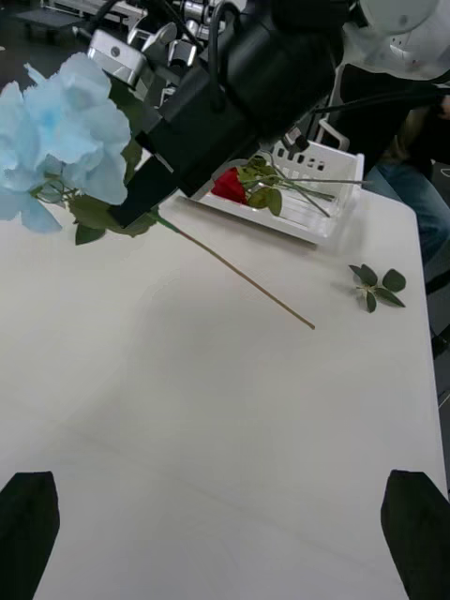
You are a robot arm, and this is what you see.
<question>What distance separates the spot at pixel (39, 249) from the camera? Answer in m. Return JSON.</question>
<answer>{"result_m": 0.570}</answer>
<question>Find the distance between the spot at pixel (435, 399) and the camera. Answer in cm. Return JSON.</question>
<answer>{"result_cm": 50.3}</answer>
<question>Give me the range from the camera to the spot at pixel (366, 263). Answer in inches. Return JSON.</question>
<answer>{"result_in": 28.2}</answer>
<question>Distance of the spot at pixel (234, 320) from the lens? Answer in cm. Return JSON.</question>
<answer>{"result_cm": 54.0}</answer>
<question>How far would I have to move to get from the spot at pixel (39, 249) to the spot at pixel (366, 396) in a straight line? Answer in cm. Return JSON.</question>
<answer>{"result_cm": 52.4}</answer>
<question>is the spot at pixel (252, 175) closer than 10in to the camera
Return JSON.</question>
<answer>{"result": false}</answer>
